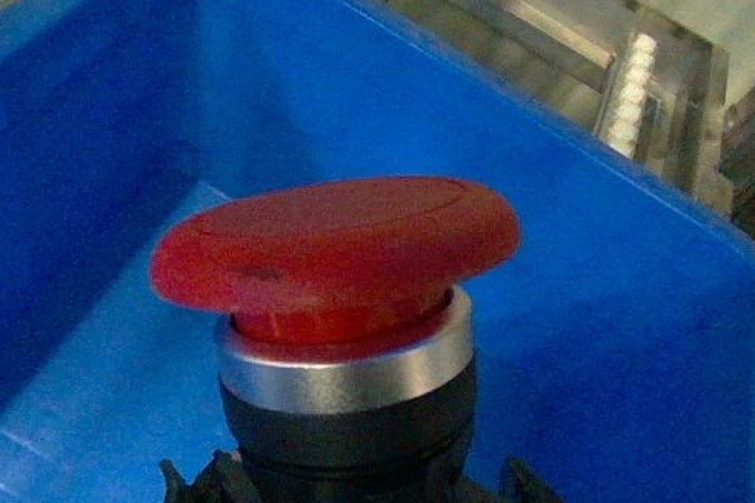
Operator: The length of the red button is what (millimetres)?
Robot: 45 mm end to end.
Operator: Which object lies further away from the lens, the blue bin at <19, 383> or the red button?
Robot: That would be the blue bin.
